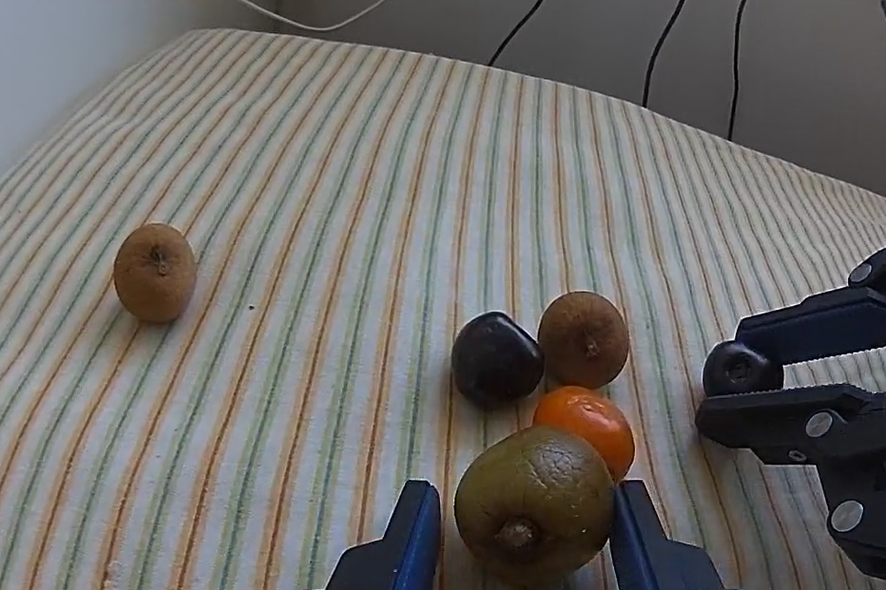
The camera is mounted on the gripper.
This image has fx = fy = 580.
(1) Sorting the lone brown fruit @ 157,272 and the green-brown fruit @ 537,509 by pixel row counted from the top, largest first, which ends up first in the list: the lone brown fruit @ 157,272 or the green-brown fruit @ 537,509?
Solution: the green-brown fruit
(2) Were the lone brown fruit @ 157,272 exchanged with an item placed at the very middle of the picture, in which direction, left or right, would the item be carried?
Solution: left
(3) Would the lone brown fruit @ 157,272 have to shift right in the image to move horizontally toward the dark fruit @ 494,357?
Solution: yes
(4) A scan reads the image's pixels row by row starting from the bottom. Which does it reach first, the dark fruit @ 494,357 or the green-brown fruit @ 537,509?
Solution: the green-brown fruit
